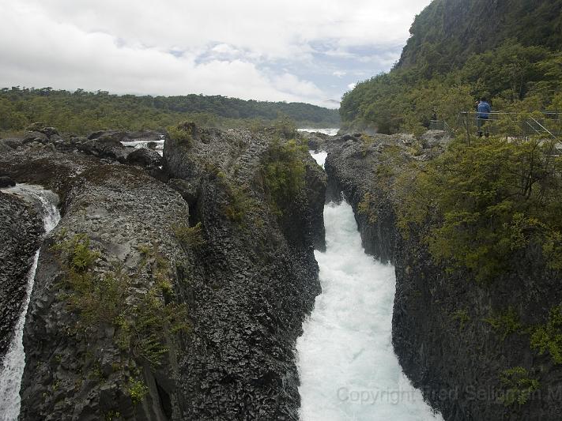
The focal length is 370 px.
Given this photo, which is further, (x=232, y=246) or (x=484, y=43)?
(x=484, y=43)

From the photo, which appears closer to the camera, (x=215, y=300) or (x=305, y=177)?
(x=215, y=300)

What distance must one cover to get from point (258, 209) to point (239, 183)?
1624 mm

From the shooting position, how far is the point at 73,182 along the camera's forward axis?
54.8 feet

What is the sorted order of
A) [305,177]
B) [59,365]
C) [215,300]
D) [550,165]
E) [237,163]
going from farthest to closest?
[305,177]
[237,163]
[215,300]
[550,165]
[59,365]

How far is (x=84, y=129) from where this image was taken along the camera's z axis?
5522 centimetres

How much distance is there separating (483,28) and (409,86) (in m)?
14.9

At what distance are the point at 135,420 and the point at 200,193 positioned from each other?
34.2 ft

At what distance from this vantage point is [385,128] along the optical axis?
4979cm

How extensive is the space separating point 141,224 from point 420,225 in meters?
11.1

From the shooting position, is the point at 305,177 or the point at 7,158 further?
the point at 305,177

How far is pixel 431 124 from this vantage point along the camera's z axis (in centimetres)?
3866

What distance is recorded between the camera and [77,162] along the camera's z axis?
1998cm

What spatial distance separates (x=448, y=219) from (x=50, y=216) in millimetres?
14907

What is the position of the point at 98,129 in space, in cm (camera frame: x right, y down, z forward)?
(-2829, -1261, 5729)

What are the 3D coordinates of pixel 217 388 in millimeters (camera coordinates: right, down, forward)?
(-1982, 5567, 11626)

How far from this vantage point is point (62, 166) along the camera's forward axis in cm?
1898

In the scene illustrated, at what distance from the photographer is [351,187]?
30.4 m

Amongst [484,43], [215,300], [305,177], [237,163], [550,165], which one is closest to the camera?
[550,165]

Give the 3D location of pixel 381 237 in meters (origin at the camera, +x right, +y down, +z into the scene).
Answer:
(6.43, 1.72, 23.92)

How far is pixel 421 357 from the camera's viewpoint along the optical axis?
48.0 feet

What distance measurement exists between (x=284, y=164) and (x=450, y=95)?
20.2 m

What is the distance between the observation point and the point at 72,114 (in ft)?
202
